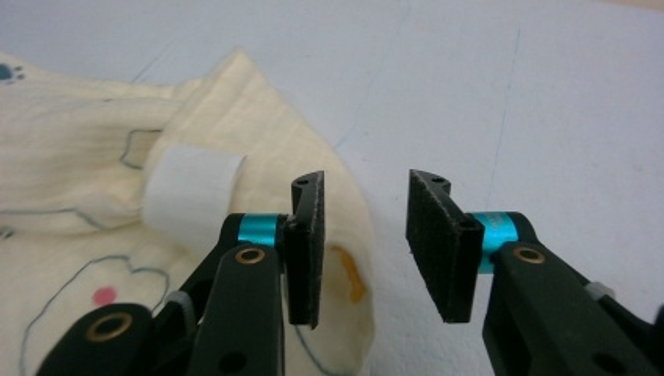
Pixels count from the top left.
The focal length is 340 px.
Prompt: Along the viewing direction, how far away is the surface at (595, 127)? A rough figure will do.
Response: 7 in

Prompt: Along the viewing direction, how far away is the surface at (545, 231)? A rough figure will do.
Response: 6 in

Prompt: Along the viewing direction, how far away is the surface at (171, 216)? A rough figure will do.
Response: 4 in

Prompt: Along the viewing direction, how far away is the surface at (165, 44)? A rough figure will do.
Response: 9 in

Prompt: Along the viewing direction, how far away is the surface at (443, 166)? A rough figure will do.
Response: 6 in

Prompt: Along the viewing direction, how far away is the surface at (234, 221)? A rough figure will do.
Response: 3 in

